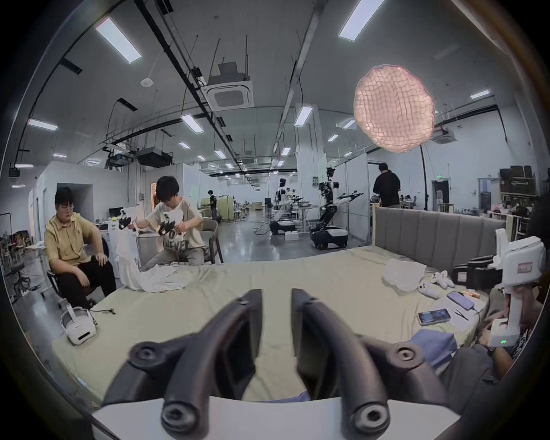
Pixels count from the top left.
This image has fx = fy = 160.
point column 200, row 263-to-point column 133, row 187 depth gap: 3.97 m
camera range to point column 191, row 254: 1.35 m
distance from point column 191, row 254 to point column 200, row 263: 0.12 m
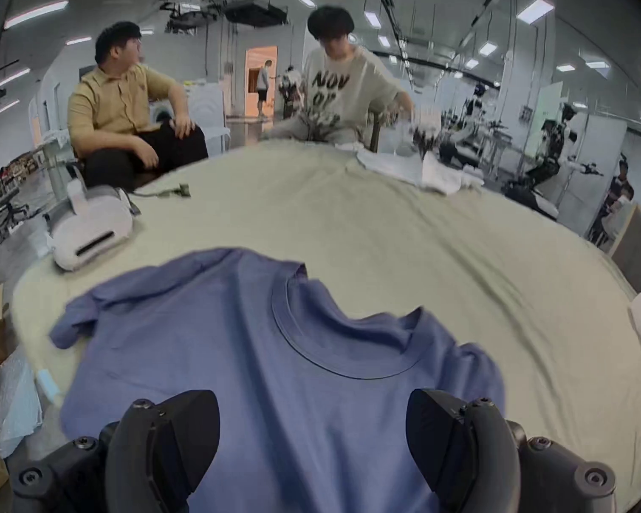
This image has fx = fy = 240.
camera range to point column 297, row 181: 0.56 m
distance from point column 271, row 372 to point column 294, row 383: 0.02 m
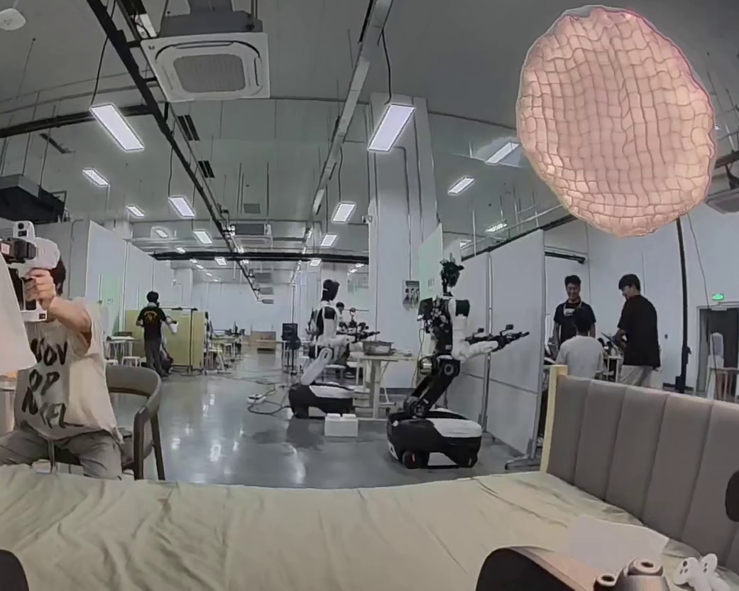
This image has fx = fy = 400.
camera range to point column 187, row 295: 7.21 m
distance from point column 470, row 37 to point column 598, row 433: 5.56 m
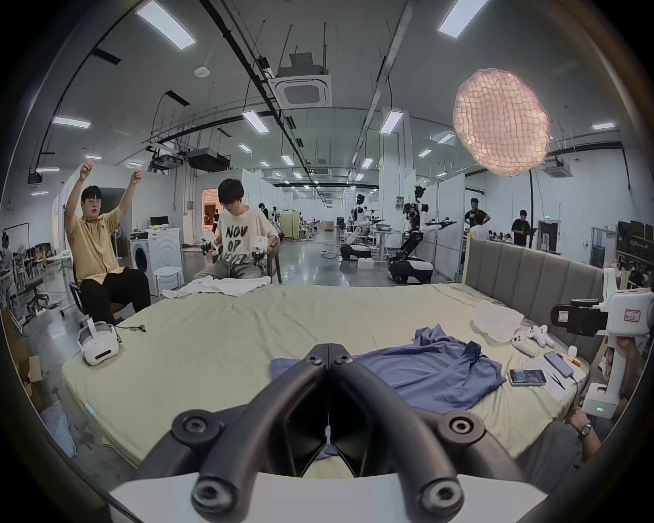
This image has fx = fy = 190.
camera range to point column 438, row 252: 3.37 m
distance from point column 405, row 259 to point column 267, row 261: 2.19 m
